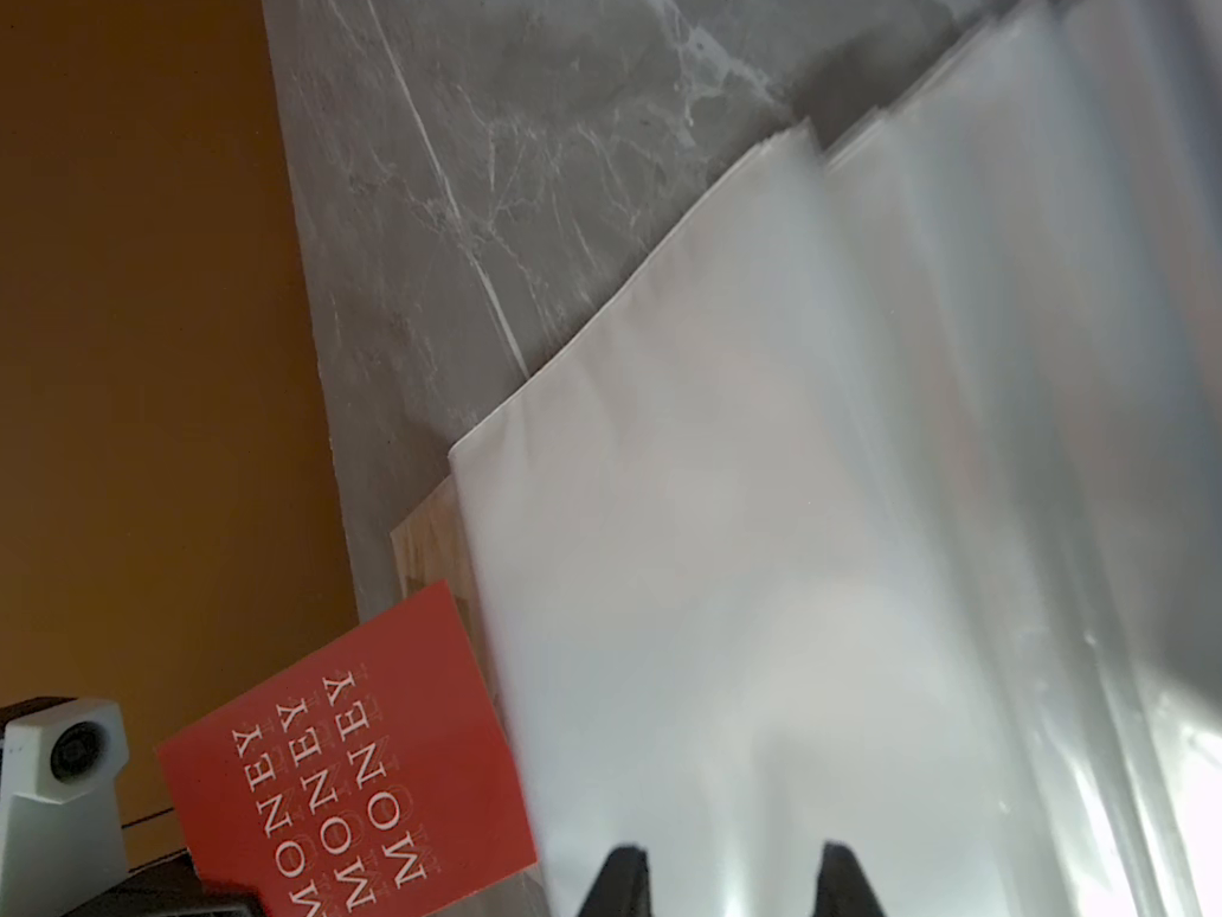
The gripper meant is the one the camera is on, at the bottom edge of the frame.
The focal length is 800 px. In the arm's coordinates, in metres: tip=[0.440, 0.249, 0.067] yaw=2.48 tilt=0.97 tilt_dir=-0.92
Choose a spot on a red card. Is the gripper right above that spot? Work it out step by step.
Red card: pixel (343, 784)
Where the gripper would land: (972, 753)
Error right in the picture ≈ -0.211 m
Error up in the picture ≈ -0.108 m
Picture right, in the arm's axes = (cos(yaw), sin(yaw)) = (cos(2.48), sin(2.48)) = (-0.789, 0.614)
Picture up, in the arm's axes = (-sin(yaw), cos(yaw)) = (-0.614, -0.789)
Move = error right · picture right + error up · picture up = -0.211 · (-0.789, 0.614) + (-0.108) · (-0.614, -0.789) = (0.233, -0.044) m
New position = tip + move = (0.440, 0.249) + (0.233, -0.044) = (0.673, 0.205) m
Length of the move = √(0.233² + (-0.044)²) = 0.237 m
Lined up (within 0.02 m)? 0.237 ≥ 0.02, so no
